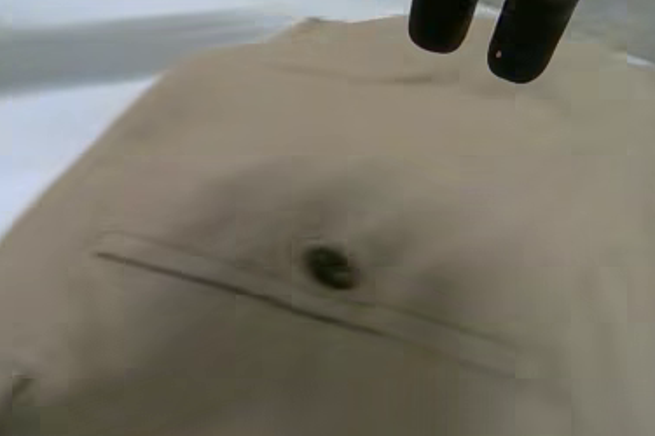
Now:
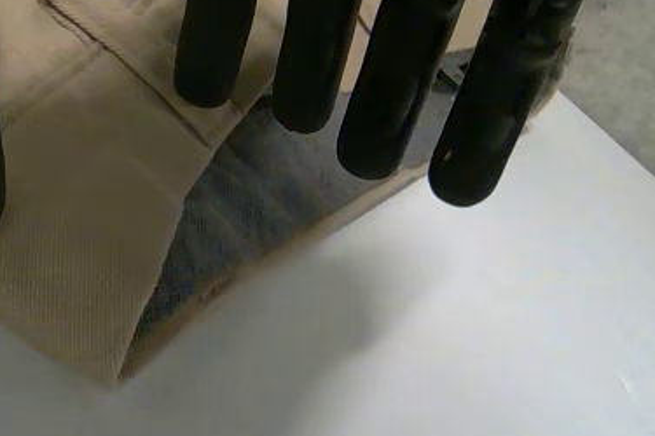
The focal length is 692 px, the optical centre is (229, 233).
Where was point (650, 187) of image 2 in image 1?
out of view
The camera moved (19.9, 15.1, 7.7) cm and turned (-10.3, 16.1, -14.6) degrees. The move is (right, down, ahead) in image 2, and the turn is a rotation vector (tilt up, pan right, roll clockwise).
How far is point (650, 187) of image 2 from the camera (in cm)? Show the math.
In image 1: out of view, so can't triangulate
Estimated depth ≈ 49.0 cm
